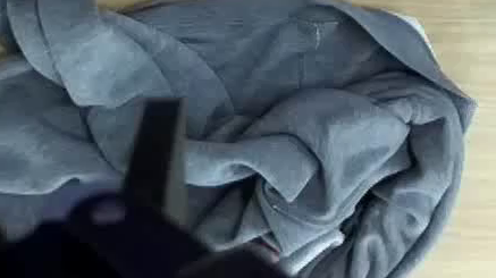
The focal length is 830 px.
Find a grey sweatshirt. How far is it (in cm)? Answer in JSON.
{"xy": [326, 109], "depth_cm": 67.7}
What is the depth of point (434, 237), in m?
0.748
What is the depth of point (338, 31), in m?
0.703
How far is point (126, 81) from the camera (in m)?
0.634
